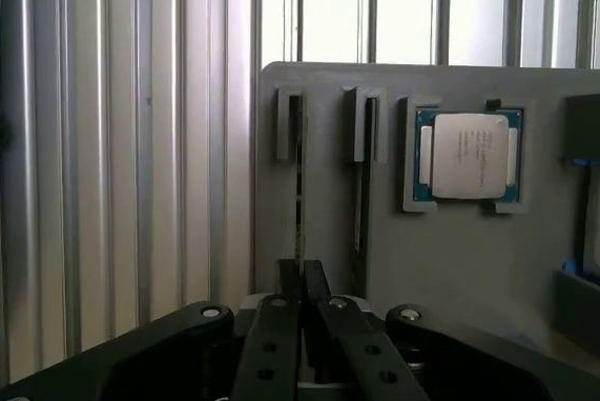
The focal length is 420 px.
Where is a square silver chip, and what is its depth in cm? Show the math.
Position in the image: (470, 151)
Opposite edges: (470, 113), (470, 199)
Size in pixels = 199 − 113 = 86 px
Physical size ≈ 4.2 cm
Distance from the camera = focal length × physical size ÷ size in pixels = 420 × 4.2 ÷ 86 = 20.5 cm
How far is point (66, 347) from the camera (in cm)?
22.6
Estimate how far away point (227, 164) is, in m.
0.224
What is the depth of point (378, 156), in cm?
19.3
